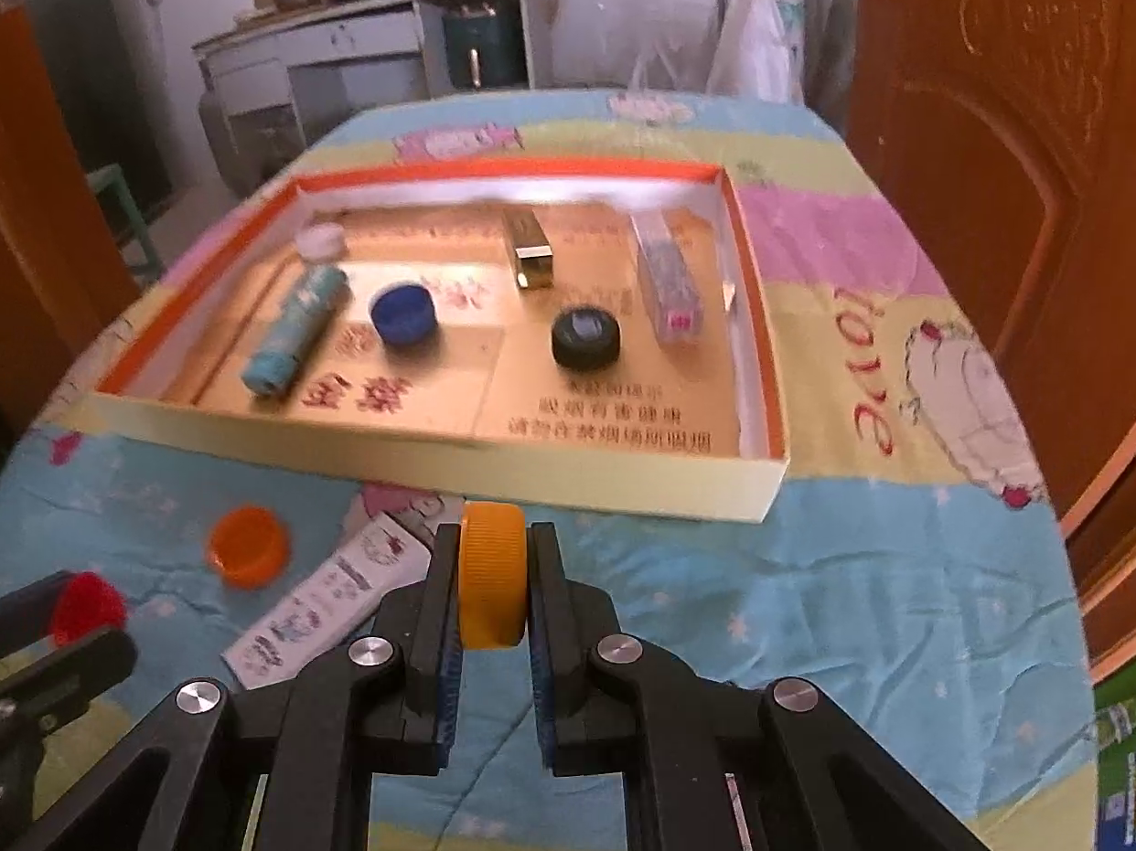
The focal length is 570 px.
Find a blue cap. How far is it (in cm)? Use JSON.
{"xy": [401, 311], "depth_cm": 25.9}
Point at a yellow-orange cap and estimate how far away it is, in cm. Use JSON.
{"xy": [492, 529], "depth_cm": 10.4}
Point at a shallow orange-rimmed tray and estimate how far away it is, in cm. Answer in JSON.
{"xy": [675, 430], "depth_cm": 20.8}
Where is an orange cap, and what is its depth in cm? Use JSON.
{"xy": [248, 546], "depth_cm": 18.7}
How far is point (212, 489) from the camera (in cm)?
21.7
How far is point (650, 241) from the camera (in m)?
0.259
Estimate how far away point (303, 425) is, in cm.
19.2
